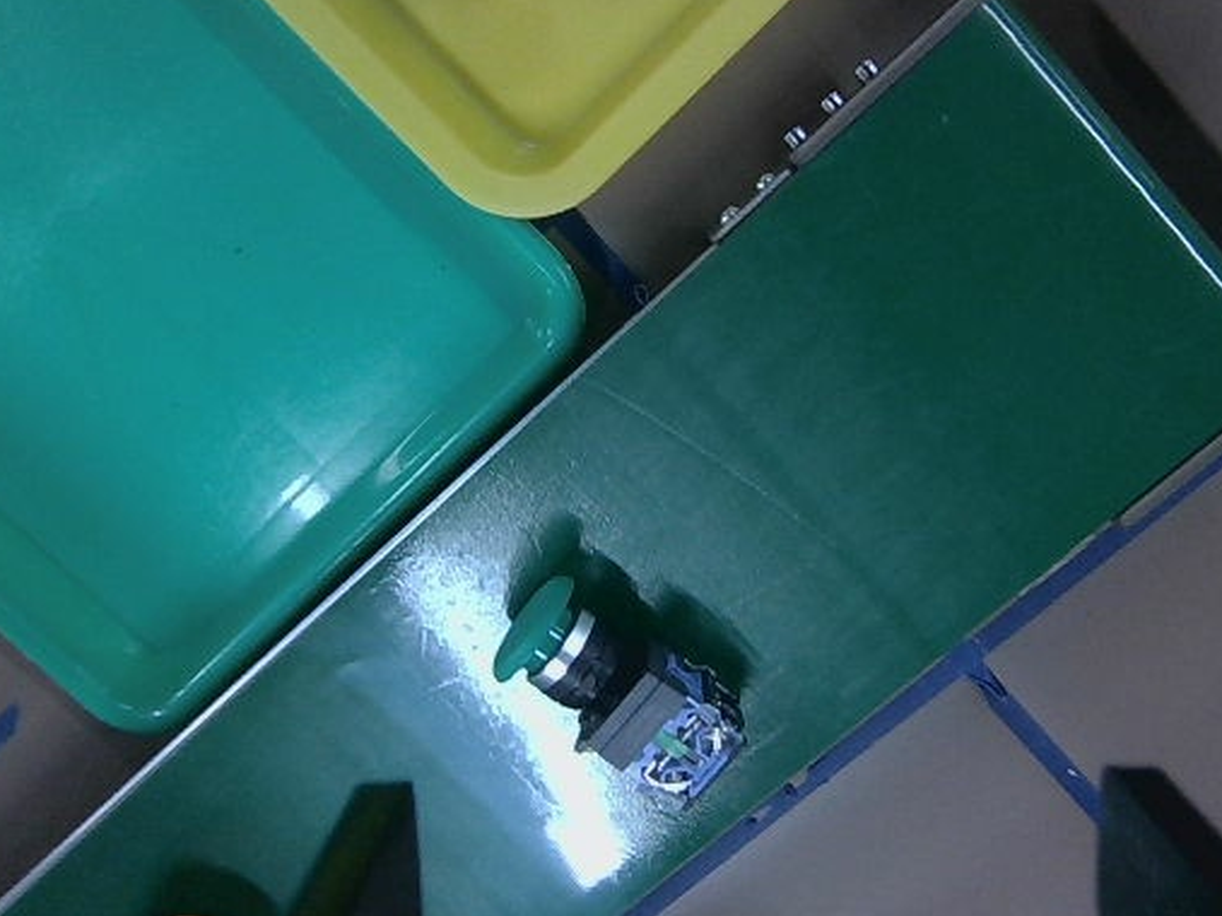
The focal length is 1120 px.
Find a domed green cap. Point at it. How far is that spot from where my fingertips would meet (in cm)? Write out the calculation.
Where the fingertips would meet: pixel (750, 799), depth ≈ 16.0 cm
Domed green cap: pixel (548, 618), depth ≈ 33.7 cm
Ahead = object depth - fingertip depth = 33.7 - 16.0 = 17.7 cm
Right of the fingertips ≈ -4.8 cm
Down from the fingertips ≈ 0.9 cm
Straight-line distance = √(ahead² + right² + down²) = √(17.7² + (-4.8)² + 0.9²) = 18.4 cm
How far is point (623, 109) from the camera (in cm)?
33.1
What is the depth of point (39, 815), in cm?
43.7
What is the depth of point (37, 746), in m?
0.429
